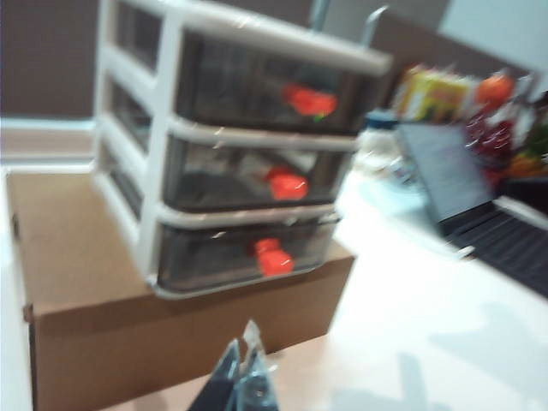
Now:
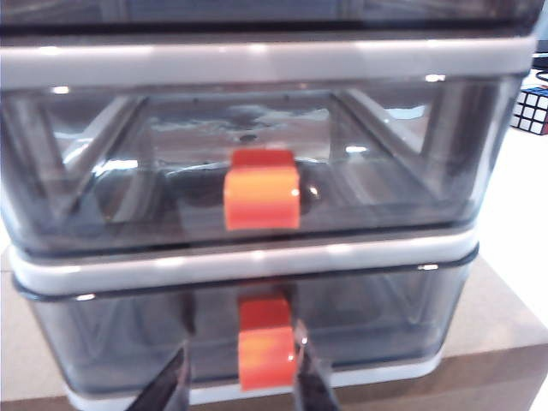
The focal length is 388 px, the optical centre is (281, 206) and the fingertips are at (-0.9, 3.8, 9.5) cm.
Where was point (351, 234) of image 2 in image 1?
[303, 204]
